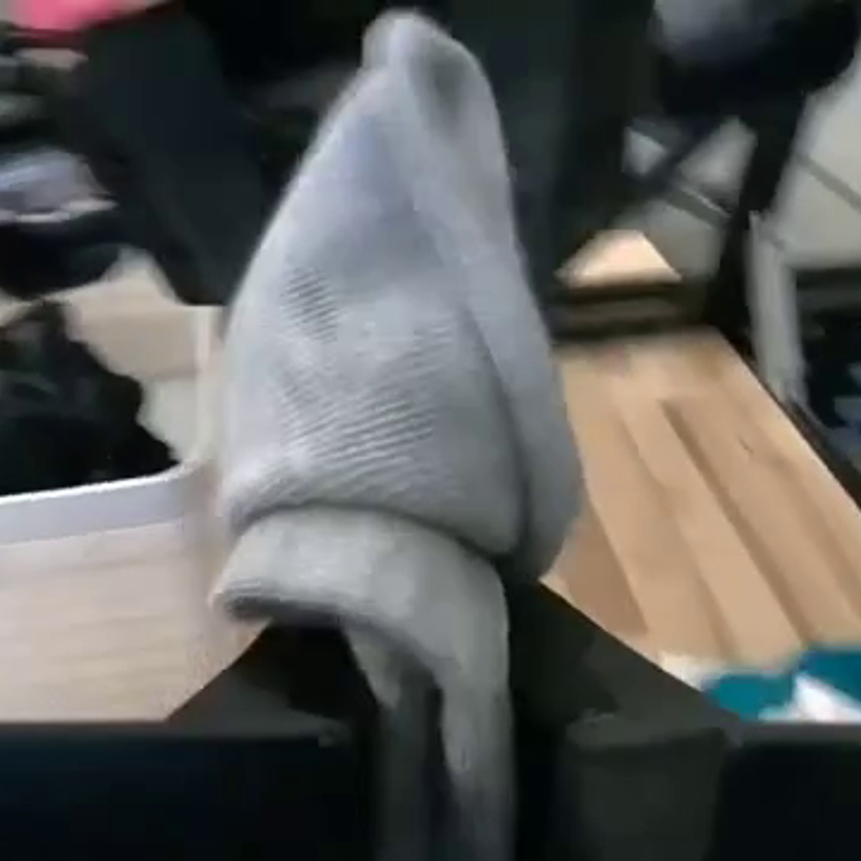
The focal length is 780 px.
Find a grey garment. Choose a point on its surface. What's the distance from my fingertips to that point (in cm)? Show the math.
Where the fingertips would meet: at (414, 573), depth ≈ 11.0 cm
Grey garment: at (398, 446), depth ≈ 7.9 cm
Ahead = object depth - fingertip depth = 7.9 - 11.0 = -3.1 cm
Right of the fingertips ≈ -0.5 cm
Down from the fingertips ≈ -1.8 cm
Distance = sqrt(ahead^2 + right^2 + down^2) = sqrt((-3.1)^2 + (-0.5)^2 + (-1.8)^2) = 3.6 cm
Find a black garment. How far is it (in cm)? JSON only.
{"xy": [5, 422], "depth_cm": 45.5}
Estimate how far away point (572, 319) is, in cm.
71.2
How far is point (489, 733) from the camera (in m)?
0.068
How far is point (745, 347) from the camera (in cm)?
69.3
